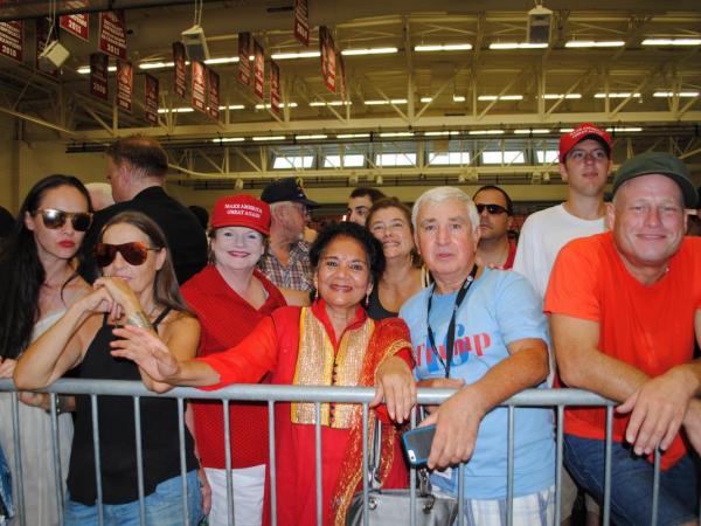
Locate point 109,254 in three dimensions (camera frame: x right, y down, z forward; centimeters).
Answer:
(-106, -4, 213)

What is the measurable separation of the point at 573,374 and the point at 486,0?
7.30m

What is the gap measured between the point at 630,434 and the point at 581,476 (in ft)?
1.67

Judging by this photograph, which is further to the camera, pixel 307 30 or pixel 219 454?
pixel 307 30

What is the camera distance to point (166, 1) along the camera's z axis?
6680 millimetres

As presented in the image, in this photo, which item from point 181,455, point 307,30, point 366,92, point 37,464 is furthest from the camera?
point 366,92

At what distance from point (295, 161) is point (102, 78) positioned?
1336 cm

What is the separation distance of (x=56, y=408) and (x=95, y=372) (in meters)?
0.19

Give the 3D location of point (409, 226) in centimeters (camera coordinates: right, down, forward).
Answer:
(40, -25, 331)

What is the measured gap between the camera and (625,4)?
7.59 m

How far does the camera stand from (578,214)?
10.3 ft

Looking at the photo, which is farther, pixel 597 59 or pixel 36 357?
pixel 597 59

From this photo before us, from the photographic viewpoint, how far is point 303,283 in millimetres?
4270

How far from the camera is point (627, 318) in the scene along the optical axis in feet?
6.16

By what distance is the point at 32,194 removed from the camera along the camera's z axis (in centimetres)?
246

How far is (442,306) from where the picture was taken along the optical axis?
83.9 inches

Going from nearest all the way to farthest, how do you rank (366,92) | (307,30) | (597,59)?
1. (307,30)
2. (597,59)
3. (366,92)

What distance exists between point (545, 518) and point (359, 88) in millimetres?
15003

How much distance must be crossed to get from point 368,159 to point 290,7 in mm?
12352

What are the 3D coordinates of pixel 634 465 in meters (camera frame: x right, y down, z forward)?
(1.06, 0.75, 1.81)

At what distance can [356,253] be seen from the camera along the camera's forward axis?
2.27 metres

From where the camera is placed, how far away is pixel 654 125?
14180 mm
